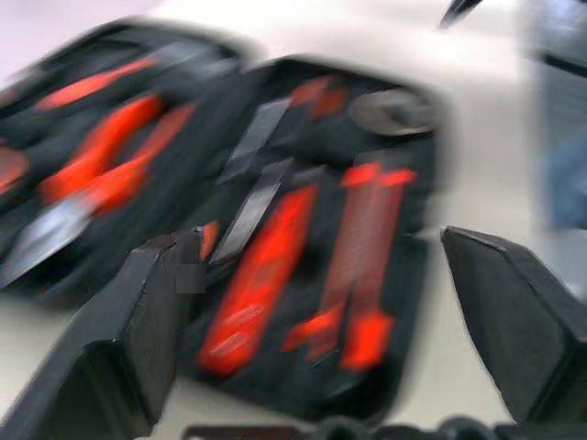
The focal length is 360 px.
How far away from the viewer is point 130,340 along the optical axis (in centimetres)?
6.1

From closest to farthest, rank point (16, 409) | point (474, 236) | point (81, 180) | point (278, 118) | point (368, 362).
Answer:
point (16, 409) < point (474, 236) < point (368, 362) < point (81, 180) < point (278, 118)

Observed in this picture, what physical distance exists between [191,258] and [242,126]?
16.8 centimetres

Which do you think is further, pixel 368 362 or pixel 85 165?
pixel 85 165

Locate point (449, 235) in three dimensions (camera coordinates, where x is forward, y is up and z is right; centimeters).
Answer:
(10.0, -0.4, 4.4)

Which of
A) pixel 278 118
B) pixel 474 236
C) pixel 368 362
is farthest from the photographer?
pixel 278 118

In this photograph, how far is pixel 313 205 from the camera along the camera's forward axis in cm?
21.6

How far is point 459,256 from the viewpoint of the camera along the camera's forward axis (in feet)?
0.31

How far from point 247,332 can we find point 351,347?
49 mm

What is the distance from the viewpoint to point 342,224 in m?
0.21

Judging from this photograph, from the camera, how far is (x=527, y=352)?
2.62 inches

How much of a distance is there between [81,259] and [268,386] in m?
0.11

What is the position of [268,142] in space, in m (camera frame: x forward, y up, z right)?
(0.244, 0.054, -0.016)

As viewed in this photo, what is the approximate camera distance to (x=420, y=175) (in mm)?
240

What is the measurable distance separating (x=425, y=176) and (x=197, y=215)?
14.8 centimetres

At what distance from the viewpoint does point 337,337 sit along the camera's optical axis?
17.1 cm

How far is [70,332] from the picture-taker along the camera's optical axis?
0.197 feet

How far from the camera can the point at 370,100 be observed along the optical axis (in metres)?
0.28

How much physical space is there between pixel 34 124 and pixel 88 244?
0.10 meters

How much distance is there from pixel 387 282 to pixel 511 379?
0.12 m

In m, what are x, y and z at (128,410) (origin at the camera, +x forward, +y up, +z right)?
(0.066, -0.034, -0.030)

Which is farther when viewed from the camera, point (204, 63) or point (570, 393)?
point (204, 63)

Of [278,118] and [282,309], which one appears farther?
[278,118]
